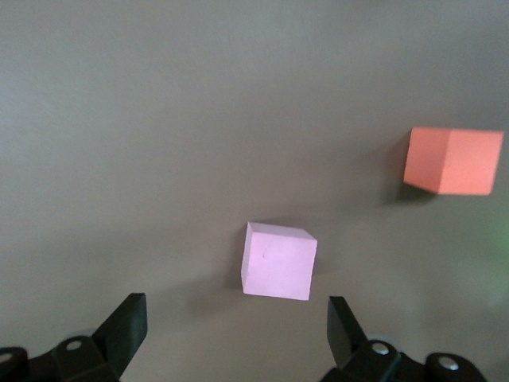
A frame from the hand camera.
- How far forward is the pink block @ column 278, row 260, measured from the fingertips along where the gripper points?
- approximately 11.7cm
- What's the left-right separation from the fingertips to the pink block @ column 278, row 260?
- 3.0cm to the right
